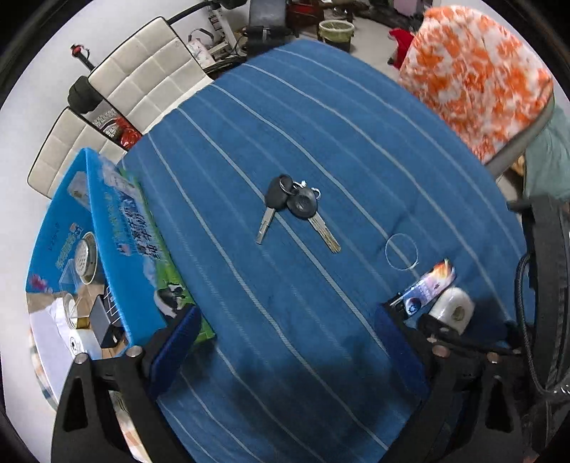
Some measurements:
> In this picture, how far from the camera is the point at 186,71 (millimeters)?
630 mm
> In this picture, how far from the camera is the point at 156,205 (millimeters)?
236 mm
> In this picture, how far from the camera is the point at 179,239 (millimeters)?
220 mm
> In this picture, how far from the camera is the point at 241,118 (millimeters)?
240 mm
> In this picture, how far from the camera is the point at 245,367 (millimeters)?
180 mm
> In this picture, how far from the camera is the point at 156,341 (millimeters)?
74 mm
